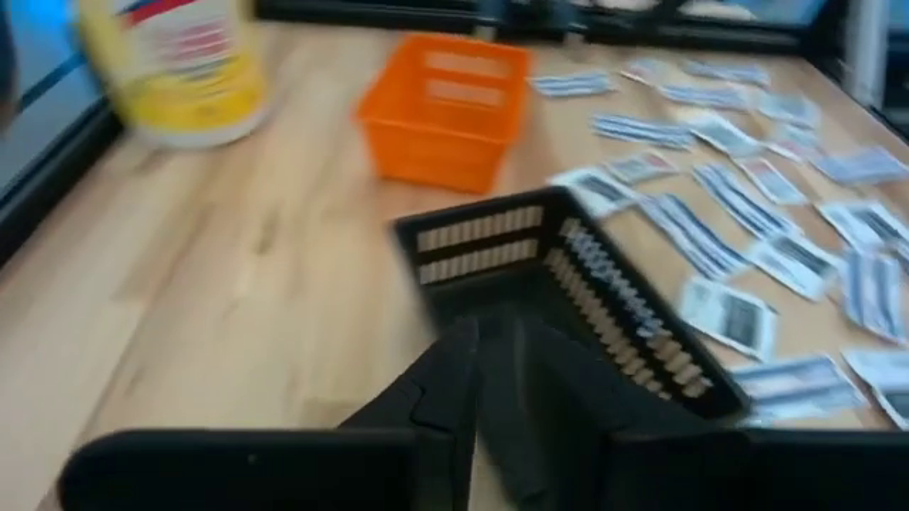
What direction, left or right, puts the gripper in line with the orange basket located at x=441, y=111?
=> Left.
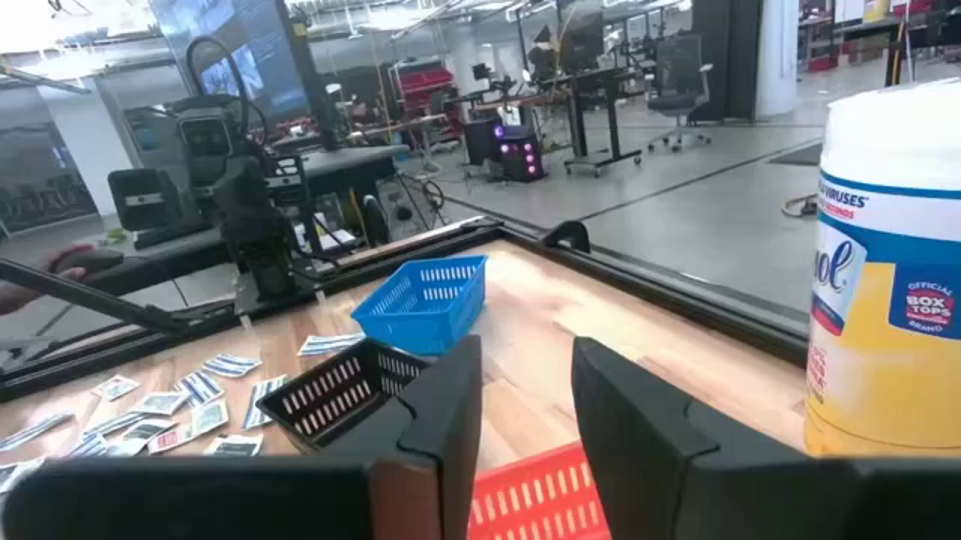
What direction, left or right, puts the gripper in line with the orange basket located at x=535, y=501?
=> Right.
